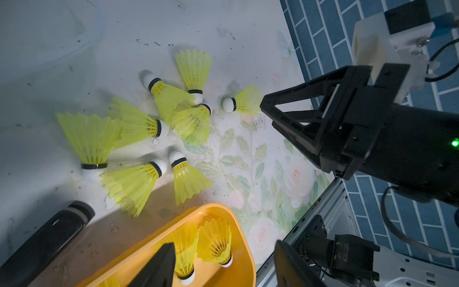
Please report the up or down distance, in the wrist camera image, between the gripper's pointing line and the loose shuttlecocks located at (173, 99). 0.045 metres up in the tool frame.
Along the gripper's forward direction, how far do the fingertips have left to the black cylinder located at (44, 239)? 0.041 metres.
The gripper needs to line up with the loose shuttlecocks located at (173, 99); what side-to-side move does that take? Best guess: 0.079 metres left.
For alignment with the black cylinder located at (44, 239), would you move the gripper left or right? Left for the black cylinder located at (44, 239).
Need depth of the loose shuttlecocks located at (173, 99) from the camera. It's about 0.251 metres away.
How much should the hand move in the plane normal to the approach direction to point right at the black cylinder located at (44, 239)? You'd move 0.174 metres left and 0.050 metres down.
